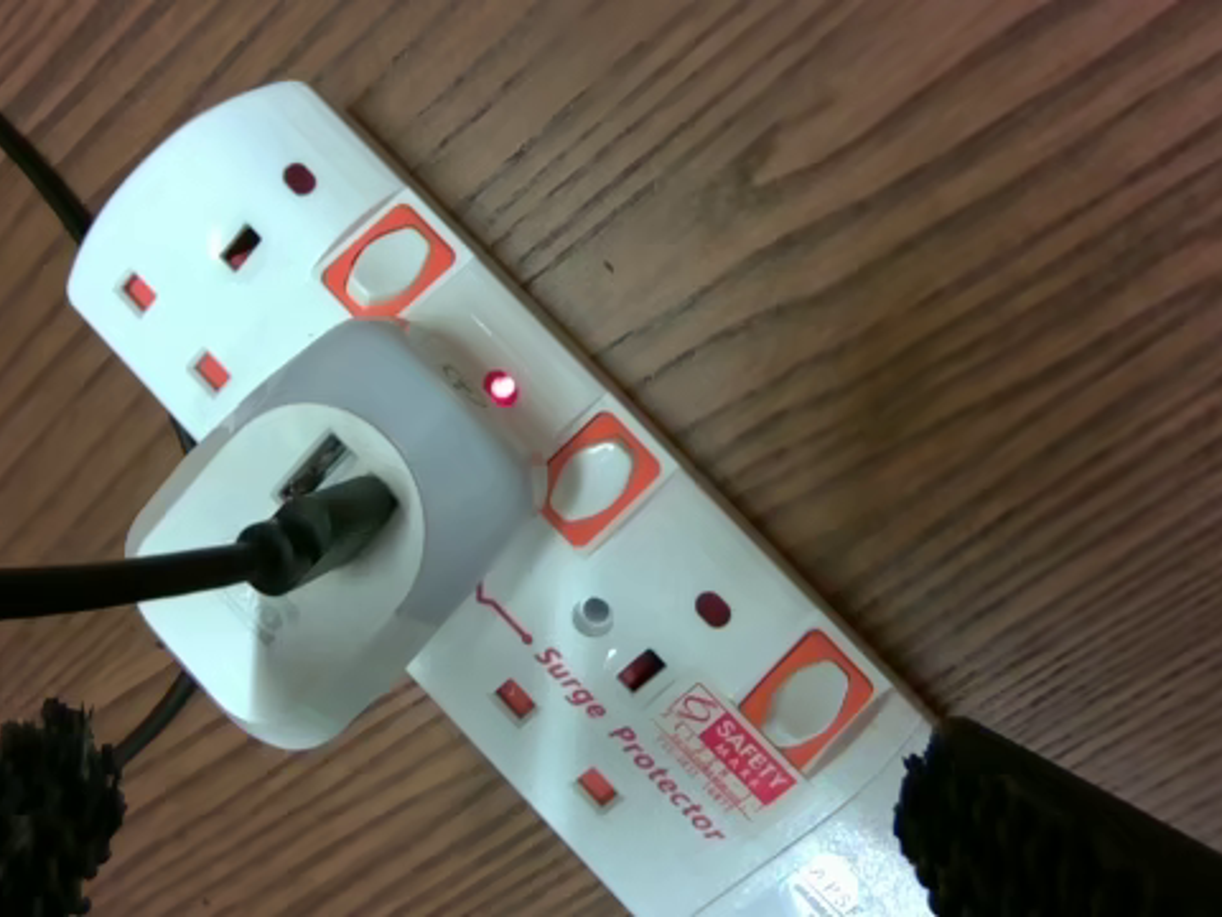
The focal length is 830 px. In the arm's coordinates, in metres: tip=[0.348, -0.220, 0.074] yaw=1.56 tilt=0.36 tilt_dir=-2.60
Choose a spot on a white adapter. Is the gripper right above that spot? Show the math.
White adapter: pixel (296, 653)
Going straight down, the gripper lands at: (585, 612)
Error right in the image ≈ -0.039 m
Error up in the image ≈ 0.002 m
Image right, in the arm's axes = (cos(yaw), sin(yaw)) = (cos(1.56), sin(1.56)) = (0.011, 1.000)
Image up, in the arm's axes = (-sin(yaw), cos(yaw)) = (-1.000, 0.011)
Move = error right * image right + error up * image up = -0.039 * (0.011, 1.000) + 0.002 * (-1.000, 0.011) = (-0.002, -0.039) m
Target = tip + move = (0.348, -0.220) + (-0.002, -0.039) = (0.346, -0.259) m
Distance to move = sqrt((-0.002)^2 + (-0.039)^2) = 0.039 m
Lined up (within 0.02 m)? 0.039 >= 0.02, so no
